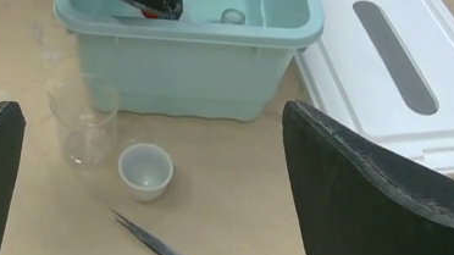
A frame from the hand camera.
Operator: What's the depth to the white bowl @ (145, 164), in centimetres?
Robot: 45.7 centimetres.
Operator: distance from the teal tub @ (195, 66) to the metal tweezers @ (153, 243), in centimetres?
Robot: 14.9 centimetres.
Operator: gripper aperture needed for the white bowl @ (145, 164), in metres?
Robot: 0.047 metres.
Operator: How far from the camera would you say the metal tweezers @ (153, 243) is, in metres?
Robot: 0.433 metres.
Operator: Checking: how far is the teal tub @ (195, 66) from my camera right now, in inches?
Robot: 17.5 inches.
